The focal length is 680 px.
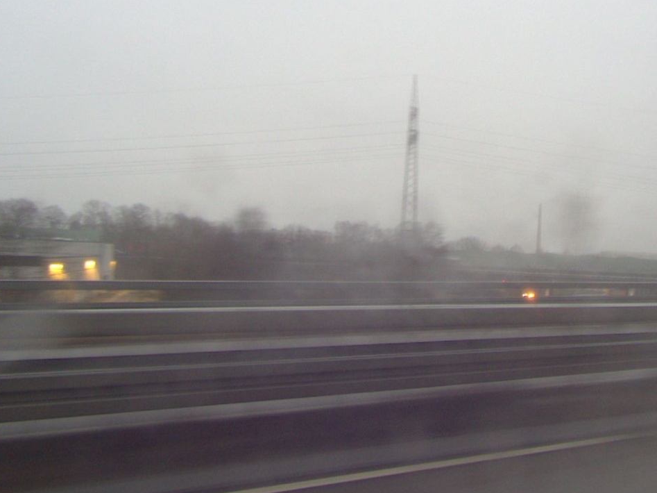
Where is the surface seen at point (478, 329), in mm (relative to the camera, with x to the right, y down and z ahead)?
(1680, 892, 7533)

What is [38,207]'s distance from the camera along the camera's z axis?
3905 centimetres

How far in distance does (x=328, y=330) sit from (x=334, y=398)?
1.48m

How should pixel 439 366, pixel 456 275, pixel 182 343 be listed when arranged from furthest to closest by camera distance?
1. pixel 456 275
2. pixel 439 366
3. pixel 182 343

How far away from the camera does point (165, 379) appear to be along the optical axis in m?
5.30

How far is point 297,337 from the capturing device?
6182 millimetres

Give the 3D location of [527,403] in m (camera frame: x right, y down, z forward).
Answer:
(2.03, 1.53, 6.81)

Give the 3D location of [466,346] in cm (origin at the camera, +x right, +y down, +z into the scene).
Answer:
(139, 96, 674)

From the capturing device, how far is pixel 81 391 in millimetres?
5048

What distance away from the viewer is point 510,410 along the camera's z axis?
6.58m

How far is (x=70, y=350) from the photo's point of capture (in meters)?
5.65

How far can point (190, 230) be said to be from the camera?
161 ft

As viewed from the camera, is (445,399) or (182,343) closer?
(182,343)

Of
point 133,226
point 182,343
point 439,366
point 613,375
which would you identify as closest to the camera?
point 182,343

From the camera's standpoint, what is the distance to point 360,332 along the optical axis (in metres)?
6.45

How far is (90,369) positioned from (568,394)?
4.95 metres

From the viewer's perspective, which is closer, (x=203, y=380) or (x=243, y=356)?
(x=203, y=380)

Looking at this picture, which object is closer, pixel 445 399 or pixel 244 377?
pixel 244 377

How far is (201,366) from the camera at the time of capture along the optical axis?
550 centimetres

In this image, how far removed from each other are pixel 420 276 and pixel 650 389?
1096 centimetres

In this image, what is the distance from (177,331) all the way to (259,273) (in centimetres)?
1042

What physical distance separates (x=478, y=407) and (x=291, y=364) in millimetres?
1943

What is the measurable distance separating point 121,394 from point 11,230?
3906 cm
